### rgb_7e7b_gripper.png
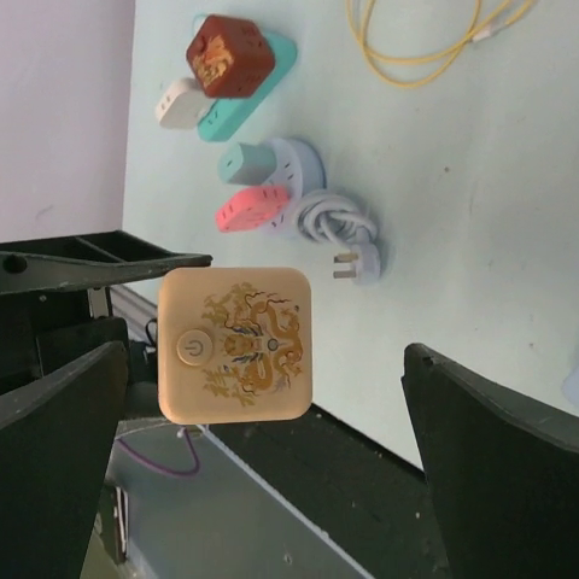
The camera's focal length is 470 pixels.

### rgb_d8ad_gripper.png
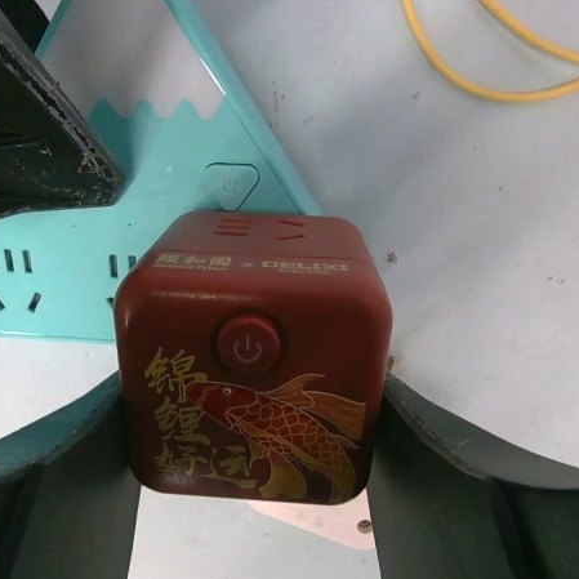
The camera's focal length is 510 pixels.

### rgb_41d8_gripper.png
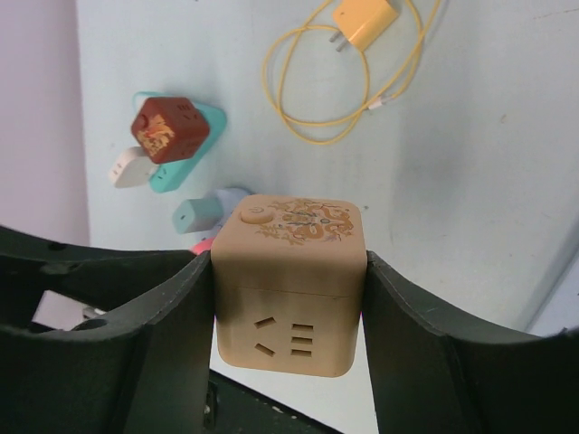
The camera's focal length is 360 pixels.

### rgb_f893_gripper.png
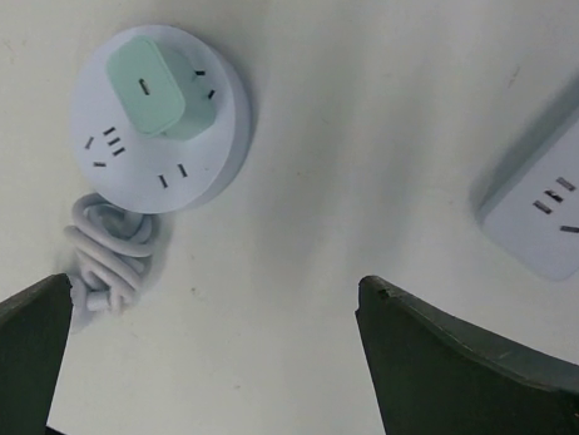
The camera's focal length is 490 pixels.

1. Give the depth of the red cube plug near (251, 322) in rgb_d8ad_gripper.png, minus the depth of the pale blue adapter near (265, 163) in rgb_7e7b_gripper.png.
-36.1 centimeters
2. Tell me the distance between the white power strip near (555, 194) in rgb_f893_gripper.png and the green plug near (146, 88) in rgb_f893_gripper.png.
18.1 centimeters
